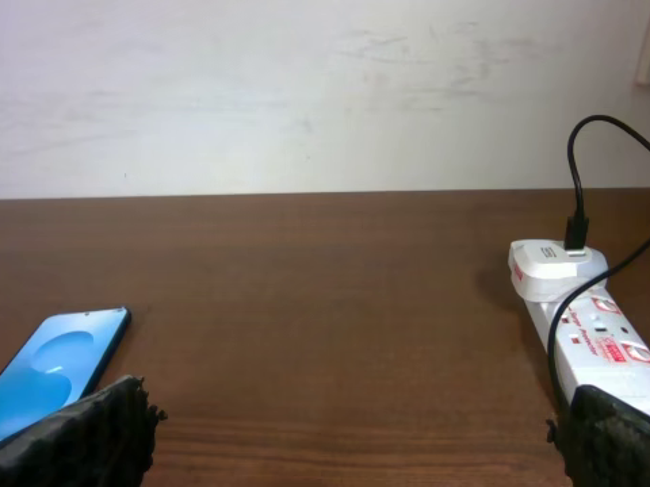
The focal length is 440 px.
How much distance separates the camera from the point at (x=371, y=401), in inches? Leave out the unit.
12.0
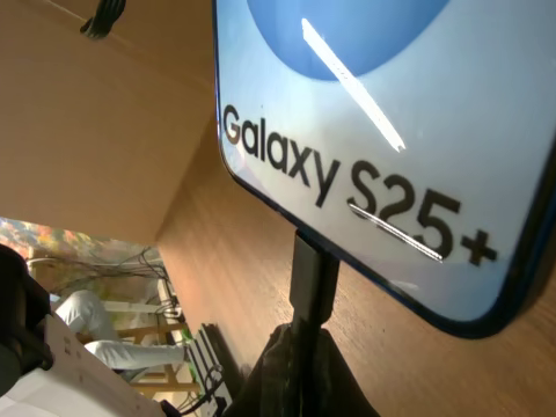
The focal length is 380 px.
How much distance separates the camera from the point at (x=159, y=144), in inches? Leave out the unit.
31.0
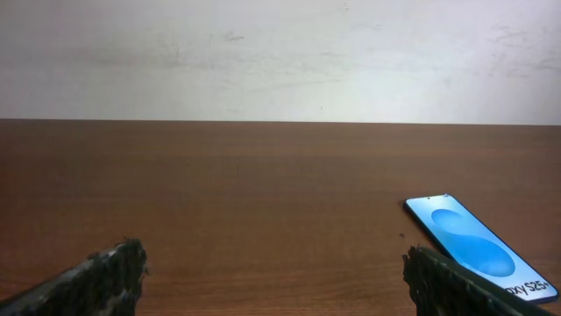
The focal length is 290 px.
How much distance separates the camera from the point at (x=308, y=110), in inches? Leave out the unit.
24.7
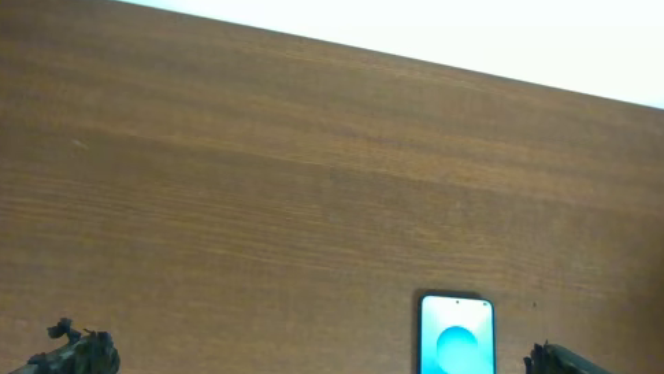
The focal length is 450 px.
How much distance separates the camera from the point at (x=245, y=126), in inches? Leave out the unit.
18.0
